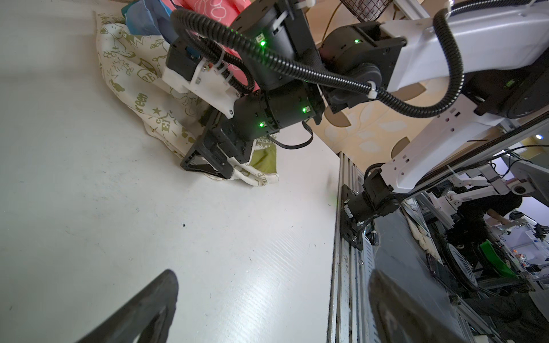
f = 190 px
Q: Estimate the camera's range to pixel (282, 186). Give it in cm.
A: 42.3 cm
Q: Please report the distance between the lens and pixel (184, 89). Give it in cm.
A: 24.6 cm
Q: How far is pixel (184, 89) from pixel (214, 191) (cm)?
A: 14.6 cm
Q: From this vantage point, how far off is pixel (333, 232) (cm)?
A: 44.3 cm
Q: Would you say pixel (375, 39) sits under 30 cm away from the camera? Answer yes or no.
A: yes
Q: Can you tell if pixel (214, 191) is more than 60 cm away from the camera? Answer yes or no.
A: no
